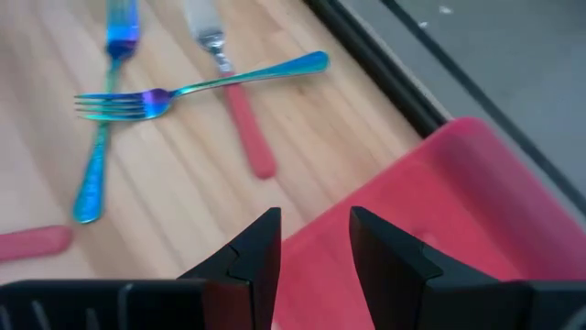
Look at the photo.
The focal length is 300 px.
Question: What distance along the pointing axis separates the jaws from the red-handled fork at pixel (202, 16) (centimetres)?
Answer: 22.0 centimeters.

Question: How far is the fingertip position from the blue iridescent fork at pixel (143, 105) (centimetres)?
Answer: 20.1 centimeters.

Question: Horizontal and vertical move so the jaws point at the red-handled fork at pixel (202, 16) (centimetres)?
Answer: Left 9.7 centimeters and up 9.1 centimeters.

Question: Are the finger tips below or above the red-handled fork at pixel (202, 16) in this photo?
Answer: Below.

